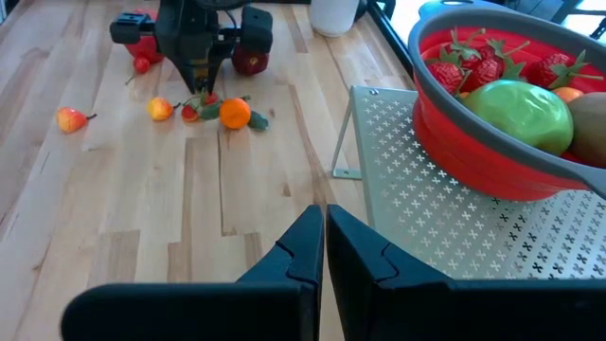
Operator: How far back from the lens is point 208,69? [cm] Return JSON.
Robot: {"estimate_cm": 40.3}
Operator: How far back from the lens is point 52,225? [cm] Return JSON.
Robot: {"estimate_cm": 33.0}
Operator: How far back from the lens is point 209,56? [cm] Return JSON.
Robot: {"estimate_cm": 38.4}
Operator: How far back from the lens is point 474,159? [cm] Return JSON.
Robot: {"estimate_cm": 21.3}
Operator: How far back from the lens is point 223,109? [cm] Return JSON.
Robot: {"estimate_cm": 42.7}
